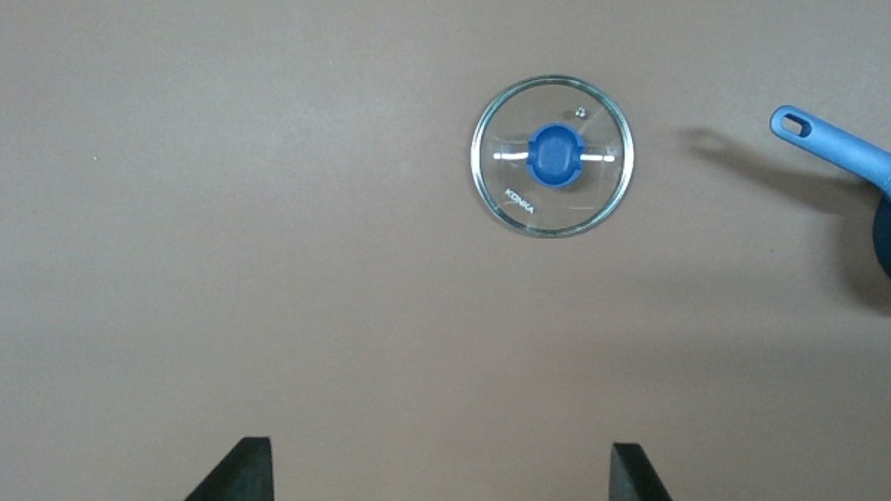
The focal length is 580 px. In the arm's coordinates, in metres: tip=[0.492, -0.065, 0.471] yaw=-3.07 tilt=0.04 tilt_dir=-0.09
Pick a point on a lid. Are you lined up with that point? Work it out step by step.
Lid: at (554, 148)
Spot straight below the gripper: (487, 278)
Gap right in the image ≈ 0.071 m
Gap up in the image ≈ 0.135 m
Image right, in the arm's axes = (cos(yaw), sin(yaw)) = (cos(-3.07), sin(-3.07)) = (-0.997, -0.072)
Image up, in the arm's axes = (-sin(yaw), cos(yaw)) = (0.072, -0.997)
Move = gap right × image right + gap up × image up = 0.071 × (-0.997, -0.072) + 0.135 × (0.072, -0.997) = (-0.061, -0.140) m
Goal = tip + move = (0.492, -0.065) + (-0.061, -0.140) = (0.431, -0.205) m
Distance to move = √((-0.061)² + (-0.140)²) = 0.153 m
Lined up (within 0.02 m)? 0.153 ≥ 0.02, so no
